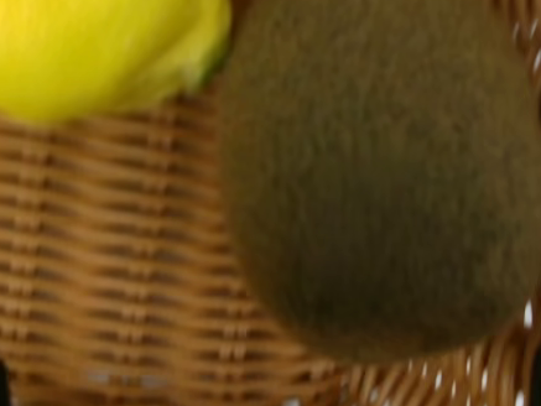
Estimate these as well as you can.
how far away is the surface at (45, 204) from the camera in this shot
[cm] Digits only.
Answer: 19.2
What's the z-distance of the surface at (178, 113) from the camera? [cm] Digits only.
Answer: 19.1
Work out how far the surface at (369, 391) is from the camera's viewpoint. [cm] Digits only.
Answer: 20.3
